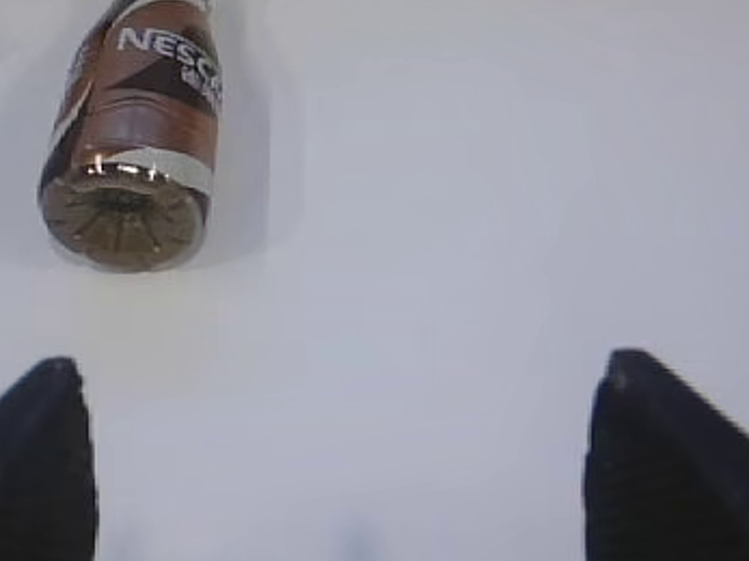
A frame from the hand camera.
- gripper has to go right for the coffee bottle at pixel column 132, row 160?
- No.
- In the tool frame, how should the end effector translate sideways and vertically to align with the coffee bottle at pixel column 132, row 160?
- 2.4 inches left; 2.7 inches down.
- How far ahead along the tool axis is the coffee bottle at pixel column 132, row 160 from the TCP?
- 8.4 inches.
